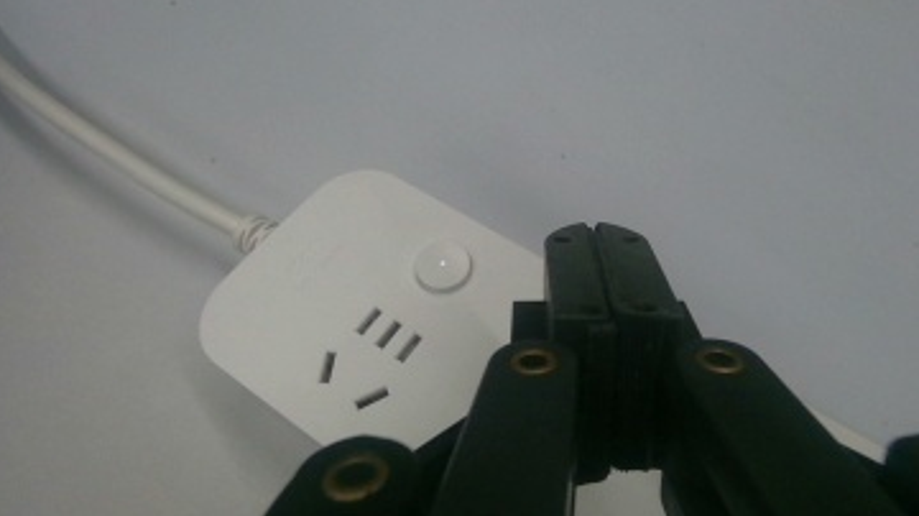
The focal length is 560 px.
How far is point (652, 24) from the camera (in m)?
0.249
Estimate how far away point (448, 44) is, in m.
0.239
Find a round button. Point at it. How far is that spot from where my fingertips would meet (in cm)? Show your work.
Where the fingertips would meet: pixel (574, 267), depth ≈ 11.2 cm
Round button: pixel (445, 269), depth ≈ 14.4 cm
Ahead = object depth − fingertip depth = 14.4 − 11.2 = 3.2 cm
Right of the fingertips ≈ -3.1 cm
Down from the fingertips ≈ 0.2 cm
Total distance = √(ahead² + right² + down²) = √(3.2² + (-3.1)² + 0.2²) = 4.5 cm
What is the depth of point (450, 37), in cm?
24.1
